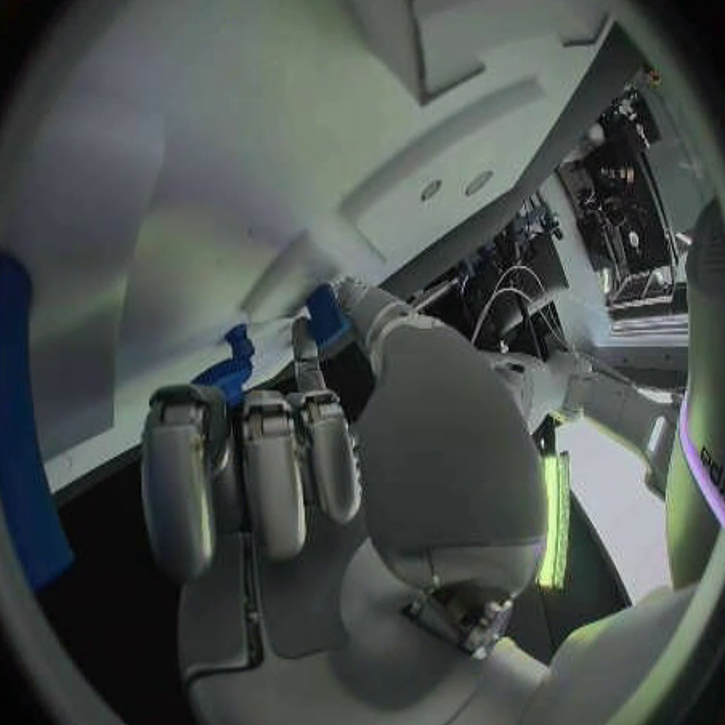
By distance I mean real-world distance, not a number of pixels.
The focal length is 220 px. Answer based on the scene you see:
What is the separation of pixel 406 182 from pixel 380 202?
14mm

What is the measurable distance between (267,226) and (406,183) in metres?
0.061

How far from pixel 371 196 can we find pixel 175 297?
0.084 meters

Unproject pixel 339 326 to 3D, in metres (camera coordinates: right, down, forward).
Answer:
(-0.013, -0.017, 0.121)

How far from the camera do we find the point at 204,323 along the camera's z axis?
0.287 ft

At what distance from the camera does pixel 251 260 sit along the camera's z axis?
0.253 ft

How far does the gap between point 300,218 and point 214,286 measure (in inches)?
1.61

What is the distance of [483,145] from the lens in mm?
78

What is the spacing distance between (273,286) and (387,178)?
65 millimetres

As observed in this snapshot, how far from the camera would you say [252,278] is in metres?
0.089

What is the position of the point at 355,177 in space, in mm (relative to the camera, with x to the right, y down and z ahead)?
(-3, -58, 73)

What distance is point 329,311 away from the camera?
0.125 m

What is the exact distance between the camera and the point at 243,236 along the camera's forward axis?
0.063m

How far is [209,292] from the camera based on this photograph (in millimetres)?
73

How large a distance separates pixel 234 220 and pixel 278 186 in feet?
0.052

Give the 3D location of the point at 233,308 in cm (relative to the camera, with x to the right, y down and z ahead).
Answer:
(-6.6, -2.2, 9.8)

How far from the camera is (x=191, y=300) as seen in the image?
69mm

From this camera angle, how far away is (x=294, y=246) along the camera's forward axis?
0.088m
